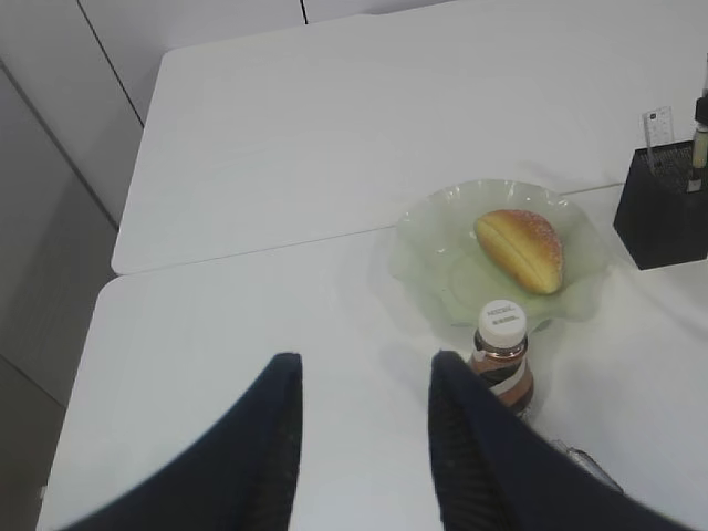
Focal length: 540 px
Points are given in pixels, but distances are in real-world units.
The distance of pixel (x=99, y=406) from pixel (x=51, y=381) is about 0.797 m.
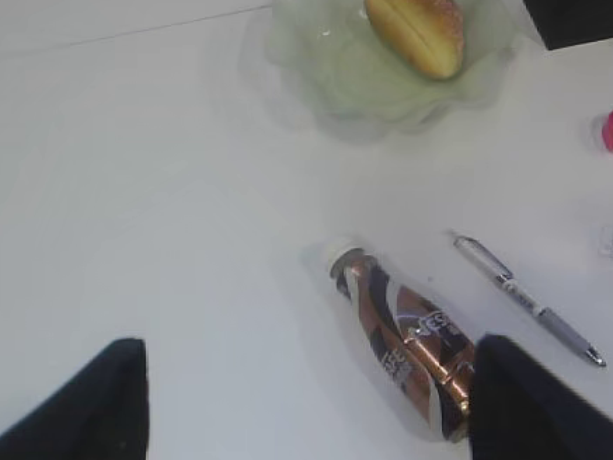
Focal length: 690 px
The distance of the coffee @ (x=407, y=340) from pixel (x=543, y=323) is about 0.118 m.
